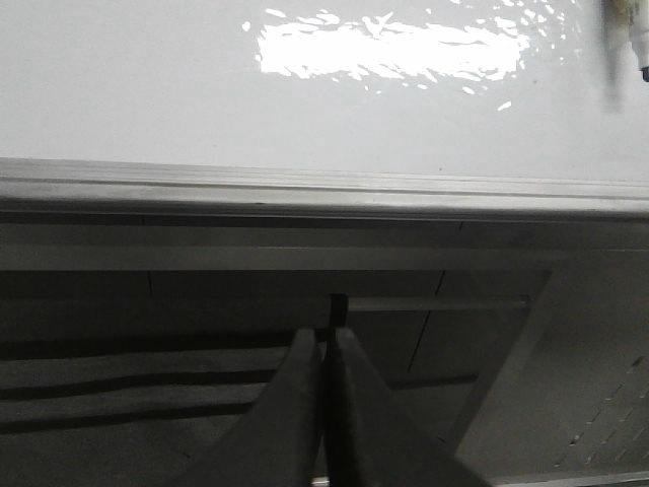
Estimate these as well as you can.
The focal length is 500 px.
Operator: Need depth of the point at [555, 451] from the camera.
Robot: 55.4cm
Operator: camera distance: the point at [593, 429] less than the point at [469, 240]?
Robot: Nope
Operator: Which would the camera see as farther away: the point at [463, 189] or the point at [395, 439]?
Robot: The point at [463, 189]
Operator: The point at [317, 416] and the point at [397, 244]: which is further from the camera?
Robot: The point at [397, 244]
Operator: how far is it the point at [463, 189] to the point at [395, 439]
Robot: 19.9cm
